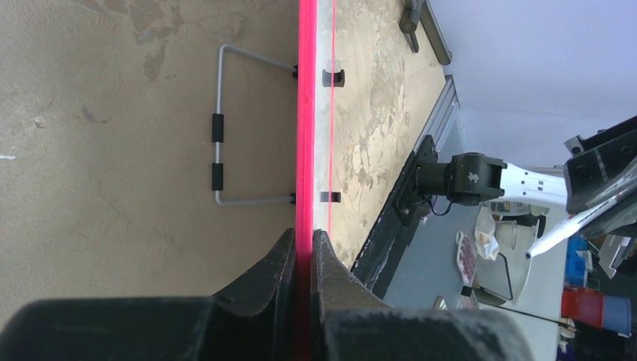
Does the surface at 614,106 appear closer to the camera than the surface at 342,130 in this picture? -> No
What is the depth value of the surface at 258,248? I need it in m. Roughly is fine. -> 0.35
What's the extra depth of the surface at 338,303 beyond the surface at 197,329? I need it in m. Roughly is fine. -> 0.04
